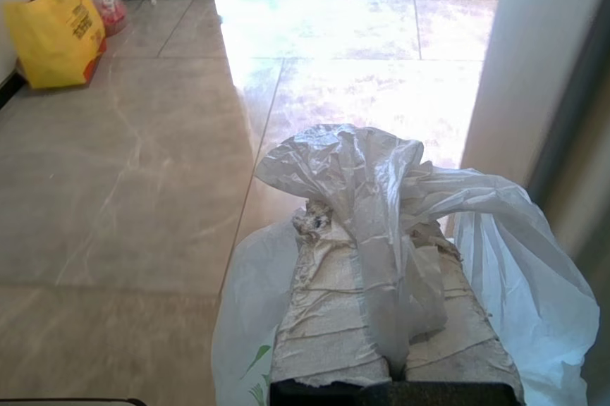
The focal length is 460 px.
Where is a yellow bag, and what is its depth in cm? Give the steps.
Location: (54, 22)
Edges: (16, 51), (102, 20)
Apparent span = √((102 − 16)² + (51 − 20)²) = 91 px
Physical span ≈ 26.5 cm
Distance = focal length × physical span / apparent span = 460 × 26.5 / 91 = 134.0 cm
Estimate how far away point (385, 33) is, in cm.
151.5
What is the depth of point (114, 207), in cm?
102.7
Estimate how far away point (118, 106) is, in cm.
129.3
